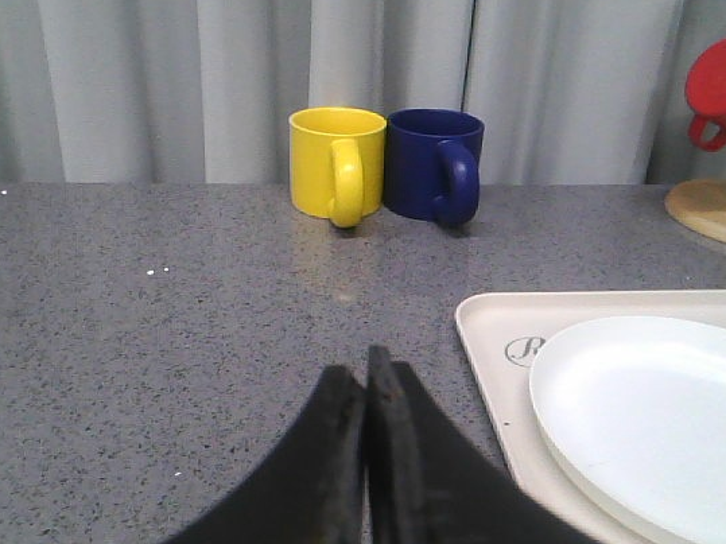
Depth reading at the spot at (574, 500)?
322mm.
Guess how far the spot at (338, 384) is from the lens.
111mm.
What depth would a depth sensor at the camera report for the spot at (104, 20)?
593mm.
